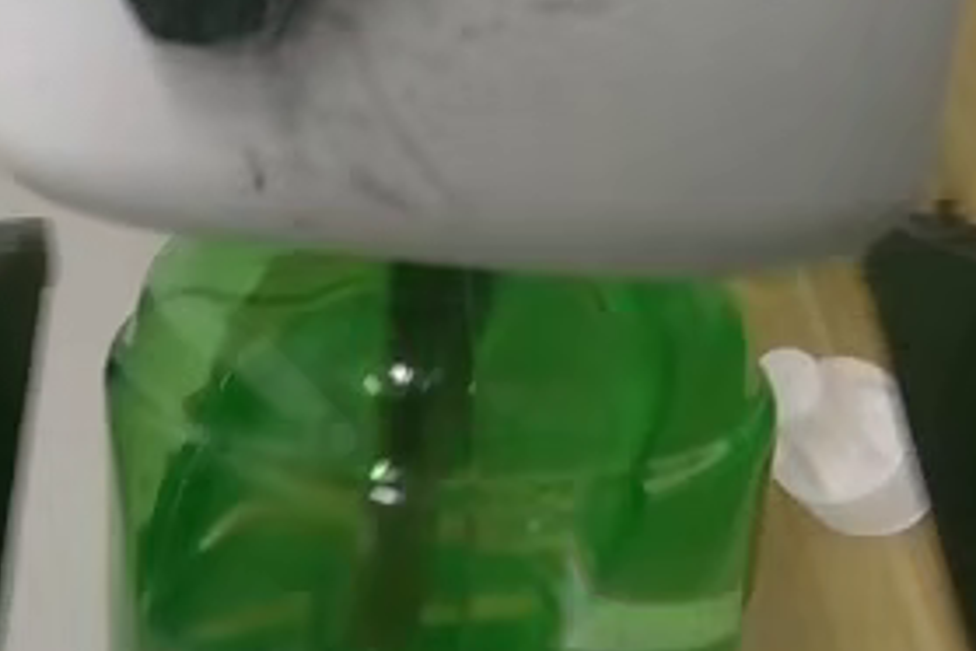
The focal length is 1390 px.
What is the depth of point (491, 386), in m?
0.086
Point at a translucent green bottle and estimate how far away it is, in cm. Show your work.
Pixel: (439, 512)
Opposite edges: (119, 547), (743, 600)
Apparent span = sqrt((743 - 119)^2 + (600 - 547)^2) = 626 px
Actual span ≈ 4.3 cm
Depth = focal length * actual span / apparent span = 1390 * 4.3 / 626 = 9.5 cm
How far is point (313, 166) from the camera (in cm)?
6.2
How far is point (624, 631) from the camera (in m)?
0.090
